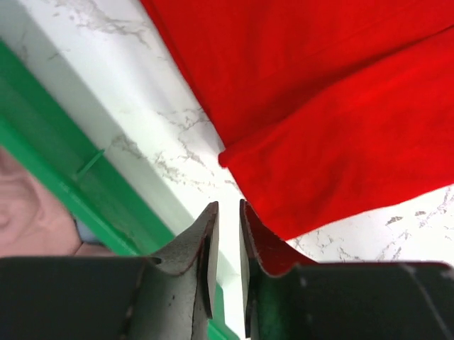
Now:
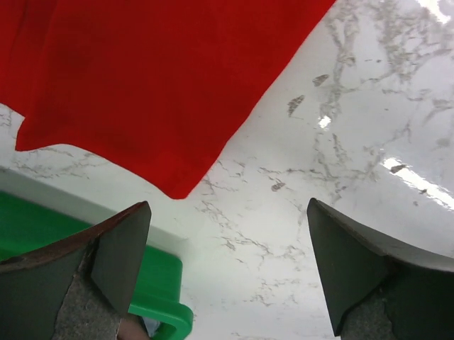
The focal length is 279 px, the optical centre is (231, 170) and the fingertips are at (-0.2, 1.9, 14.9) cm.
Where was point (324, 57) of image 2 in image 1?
[432, 202]
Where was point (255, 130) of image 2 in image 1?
[360, 223]
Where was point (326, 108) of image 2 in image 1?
[409, 231]
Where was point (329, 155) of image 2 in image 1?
[387, 258]
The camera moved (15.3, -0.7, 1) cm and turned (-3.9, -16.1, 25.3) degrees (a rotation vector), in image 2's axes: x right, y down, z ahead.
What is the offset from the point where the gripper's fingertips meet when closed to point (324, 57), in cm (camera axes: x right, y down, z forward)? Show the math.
In image 1: (432, 202)
Lens distortion: small
Corrected for the turn = (432, 202) rotated by (3.9, 16.1, -25.3) degrees = (573, 52)
Parallax in x = 573 - 324 = 249 px
Pixels from centre = 573 - 231 = 342 px
Depth = (focal length * move right - pixels from centre * move ahead) / parallax = (279 * 15.3 - 342 * 1) / 249 = (4268.7 - 342) / 249 = 3926.7 / 249 = 15.8 cm
Right of the camera = (x - centre x) * depth / focal length = (324 - 231) * 15.8 / 279 = 5.3 cm
Down from the camera = (y - centre y) * depth / focal length = (57 - 170) * 15.8 / 279 = -6.4 cm
Offset = (right, down, depth) - fingertips = (5.3, -6.4, 15.8) - (-0.2, 1.9, 14.9) = (5.5, -8.3, 0.9) cm
If I closed now, would that point be between the fingertips? no
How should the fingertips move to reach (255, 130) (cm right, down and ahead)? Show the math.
In image 1: (360, 223)
Lens distortion: small
Corrected for the turn = (360, 223) rotated by (3.9, 16.1, -25.3) degrees = (479, 121)
Parallax in x = 479 - 255 = 224 px
Pixels from centre = 479 - 231 = 248 px
Depth = (focal length * move right - pixels from centre * move ahead) / parallax = (279 * 15.3 - 248 * 1) / 224 = (4268.7 - 248) / 224 = 4020.7 / 224 = 17.9 cm
Right of the camera = (x - centre x) * depth / focal length = (255 - 231) * 17.9 / 279 = 1.5 cm
Down from the camera = (y - centre y) * depth / focal length = (130 - 170) * 17.9 / 279 = -2.6 cm
Offset = (right, down, depth) - fingertips = (1.5, -2.6, 17.9) - (-0.2, 1.9, 14.9) = (1.7, -4.5, 3.0) cm
If I closed now, would that point be between the fingertips? no
